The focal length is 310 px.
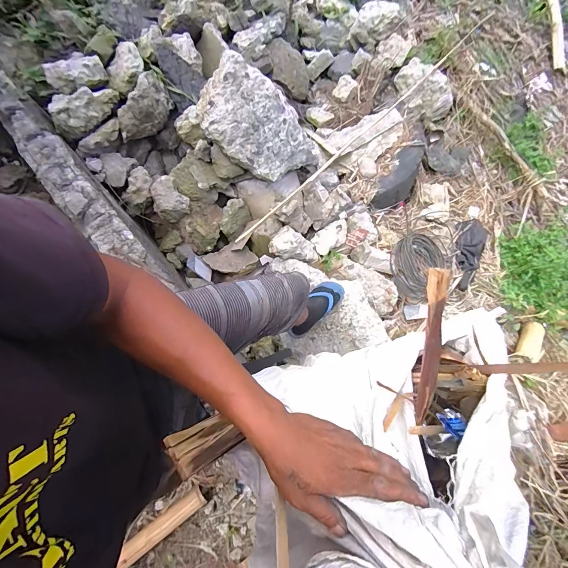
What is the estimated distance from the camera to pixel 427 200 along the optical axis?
5.829 feet

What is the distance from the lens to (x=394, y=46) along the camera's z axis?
6.169ft

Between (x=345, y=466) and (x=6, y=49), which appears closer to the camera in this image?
(x=345, y=466)

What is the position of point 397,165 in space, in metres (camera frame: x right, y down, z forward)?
(0.583, -0.610, 1.584)

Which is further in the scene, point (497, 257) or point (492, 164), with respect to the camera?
point (492, 164)

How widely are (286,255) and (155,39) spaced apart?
38.33 inches

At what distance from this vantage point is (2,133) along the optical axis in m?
1.303

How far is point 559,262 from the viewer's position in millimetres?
1733

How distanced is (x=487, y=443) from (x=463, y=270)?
1647 millimetres

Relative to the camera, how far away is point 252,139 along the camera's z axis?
3.521 feet

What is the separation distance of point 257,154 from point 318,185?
14.30 inches

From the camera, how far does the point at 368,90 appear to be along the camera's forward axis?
167.4cm

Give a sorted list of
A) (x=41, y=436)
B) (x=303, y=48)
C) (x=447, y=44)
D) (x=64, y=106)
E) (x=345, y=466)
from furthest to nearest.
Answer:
(x=447, y=44), (x=303, y=48), (x=64, y=106), (x=345, y=466), (x=41, y=436)

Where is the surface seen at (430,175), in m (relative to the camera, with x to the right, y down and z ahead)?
(0.888, -0.659, 1.861)

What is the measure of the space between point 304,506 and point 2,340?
293 millimetres

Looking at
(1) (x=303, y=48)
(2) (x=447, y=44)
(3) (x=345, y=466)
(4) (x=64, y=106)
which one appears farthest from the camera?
(2) (x=447, y=44)

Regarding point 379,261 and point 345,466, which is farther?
point 379,261

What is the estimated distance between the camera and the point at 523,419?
145.1 centimetres

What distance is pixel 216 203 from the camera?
1.360 meters

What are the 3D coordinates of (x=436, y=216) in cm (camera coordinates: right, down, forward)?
(84.0, -37.3, 169.7)

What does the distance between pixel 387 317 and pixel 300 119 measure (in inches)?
45.03

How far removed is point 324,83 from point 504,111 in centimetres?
124.2

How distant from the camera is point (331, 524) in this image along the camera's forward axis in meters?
0.311
